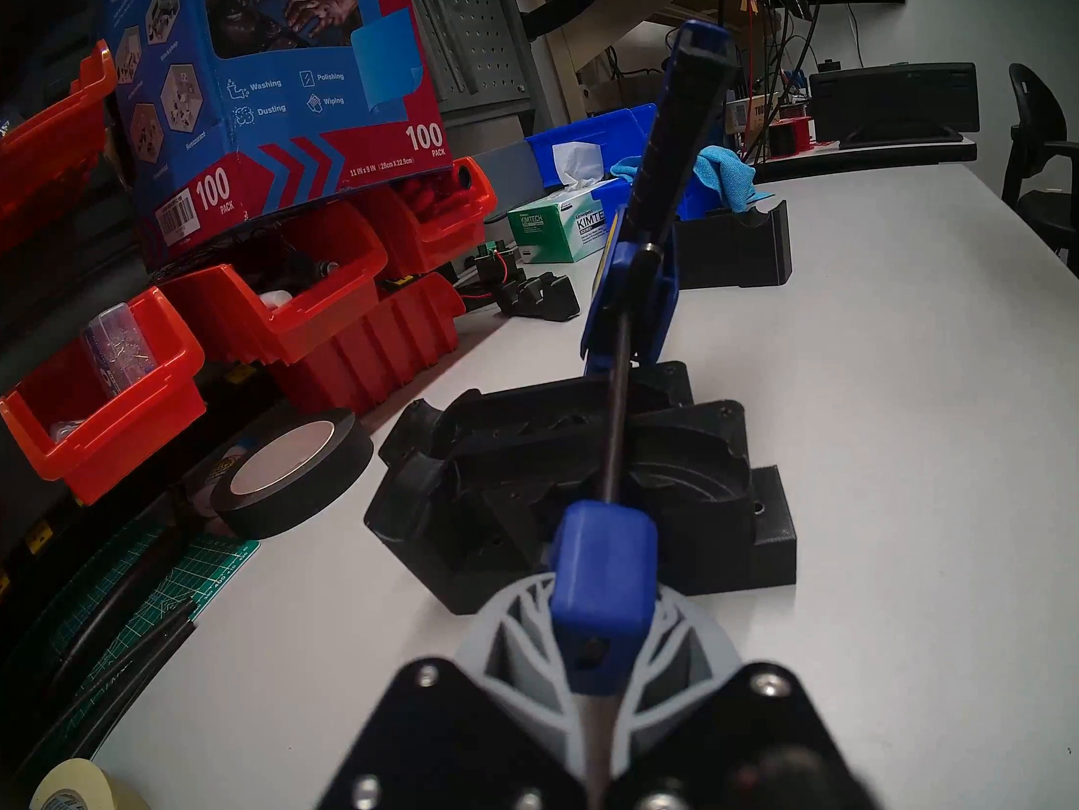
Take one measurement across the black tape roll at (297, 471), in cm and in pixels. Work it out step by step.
True size ≈ 10.2 cm
Edge pixels: (226, 522), (362, 427)
Size in the image = √((362 − 226)² + (522 − 427)²) = 166 px
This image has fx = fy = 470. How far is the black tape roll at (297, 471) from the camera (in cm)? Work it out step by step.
Depth = focal length × true size ÷ size in the image = 470 × 10.2 ÷ 166 = 28.9 cm
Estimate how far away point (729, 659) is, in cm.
8.2
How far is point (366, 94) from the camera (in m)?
0.262
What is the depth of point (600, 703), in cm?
13.8
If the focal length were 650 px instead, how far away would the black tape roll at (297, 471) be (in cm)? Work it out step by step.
Depth = focal length × true size ÷ size in the image = 650 × 10.2 ÷ 166 = 39.9 cm
